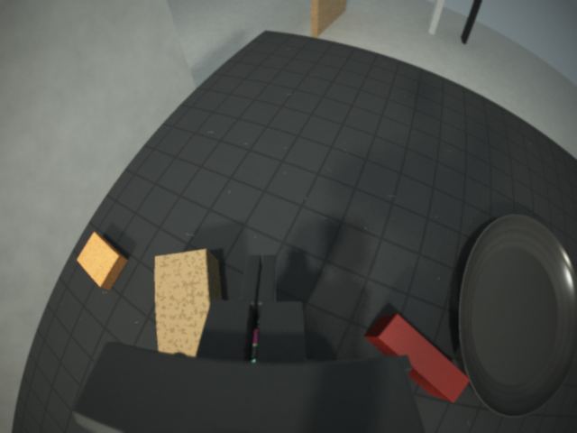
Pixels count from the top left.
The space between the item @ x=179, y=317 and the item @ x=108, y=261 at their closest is 2 in.
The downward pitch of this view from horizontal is 64 degrees.
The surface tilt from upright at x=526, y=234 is 57 degrees.
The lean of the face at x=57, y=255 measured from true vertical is 0 degrees.
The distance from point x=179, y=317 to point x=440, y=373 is 8 in.
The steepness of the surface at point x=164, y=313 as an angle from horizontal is 0 degrees.
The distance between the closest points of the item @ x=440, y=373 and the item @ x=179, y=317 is 4 in.
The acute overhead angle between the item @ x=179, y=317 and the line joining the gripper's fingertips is 81 degrees.
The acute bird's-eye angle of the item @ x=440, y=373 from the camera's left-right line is 46 degrees.
